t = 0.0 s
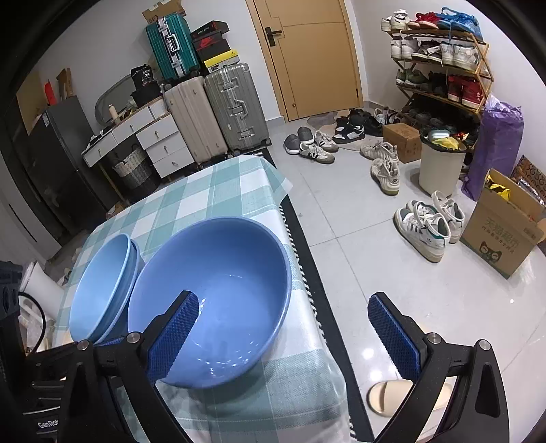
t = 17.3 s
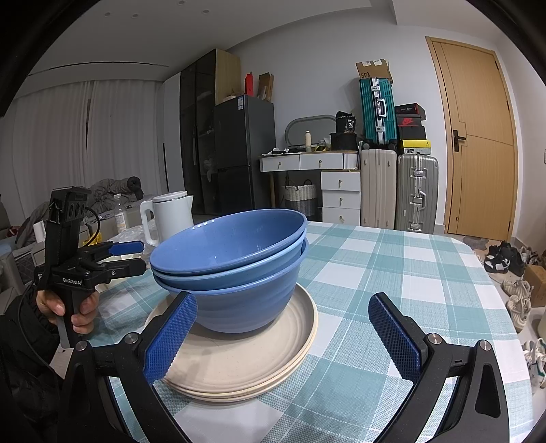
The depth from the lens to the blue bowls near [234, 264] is 5.2 in.
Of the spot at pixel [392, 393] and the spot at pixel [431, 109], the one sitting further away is the spot at pixel [431, 109].
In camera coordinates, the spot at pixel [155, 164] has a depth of 106.9 in.
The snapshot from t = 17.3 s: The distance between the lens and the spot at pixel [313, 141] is 77.9 in.
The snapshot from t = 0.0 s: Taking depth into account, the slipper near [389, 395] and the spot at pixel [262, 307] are 19.9 in apart.
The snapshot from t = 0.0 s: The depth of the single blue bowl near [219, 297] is 8.8 in.
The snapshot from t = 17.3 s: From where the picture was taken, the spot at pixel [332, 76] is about 66.0 in away.
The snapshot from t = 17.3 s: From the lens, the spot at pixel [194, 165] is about 93.9 in away.
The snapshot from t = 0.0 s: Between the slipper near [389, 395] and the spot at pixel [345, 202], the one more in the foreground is the slipper near [389, 395].
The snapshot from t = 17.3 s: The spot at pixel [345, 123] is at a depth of 57.7 in.
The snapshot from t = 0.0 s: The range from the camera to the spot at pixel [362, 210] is 34.6 in.
